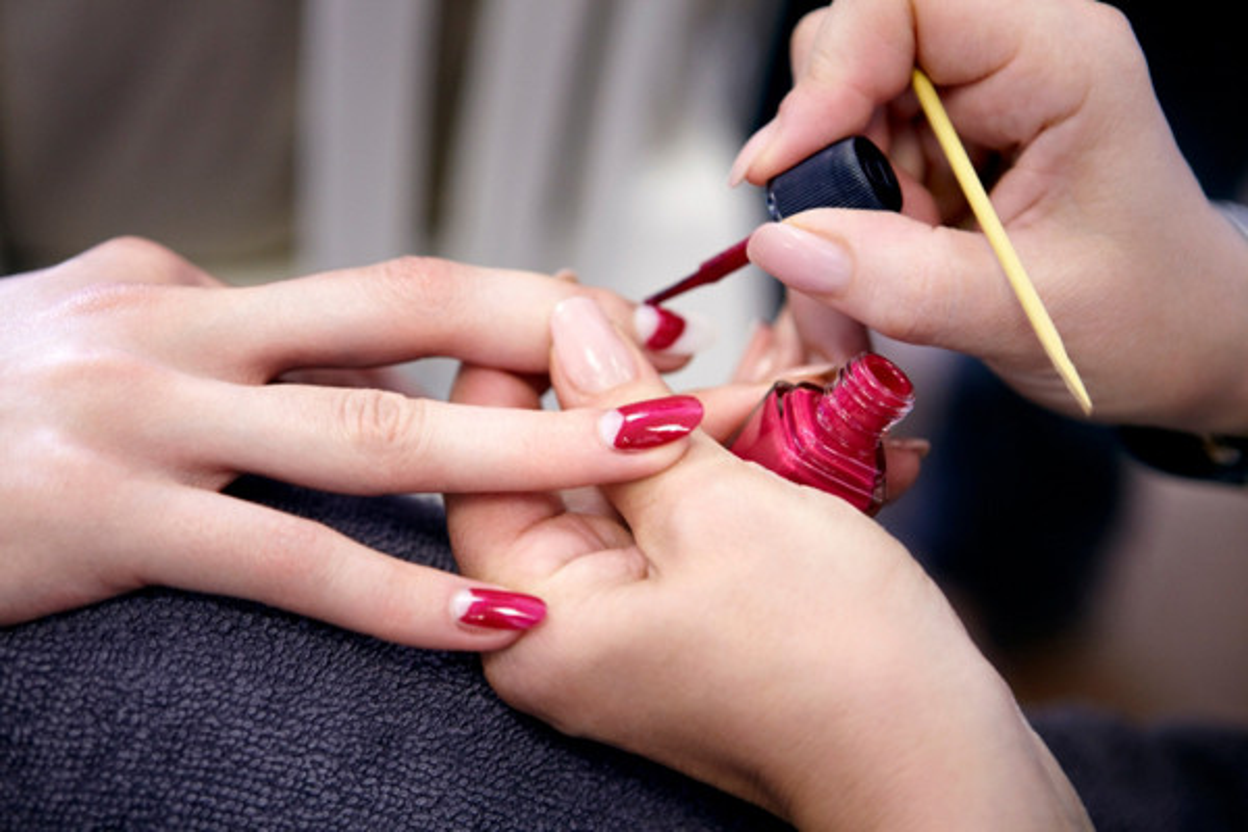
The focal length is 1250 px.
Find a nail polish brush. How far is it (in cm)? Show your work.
Position in the image: (808, 192)
Edge pixels: (645, 300), (882, 154)
Size in pixels = sqrt((882 - 645)**2 + (300 - 154)**2) = 278 px
Actual size ~ 4.6 cm
Depth = focal length * actual size / size in pixels = 1250 * 4.6 / 278 = 20.7 cm
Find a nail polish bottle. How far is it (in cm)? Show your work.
Position in the image: (830, 429)
Edge pixels: (743, 458), (914, 396)
Size in pixels = sqrt((914 - 743)**2 + (458 - 396)**2) = 182 px
Actual size ~ 2.8 cm
Depth = focal length * actual size / size in pixels = 1250 * 2.8 / 182 = 19.2 cm
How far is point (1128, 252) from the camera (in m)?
0.22
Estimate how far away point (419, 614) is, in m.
0.20
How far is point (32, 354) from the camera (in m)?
0.21
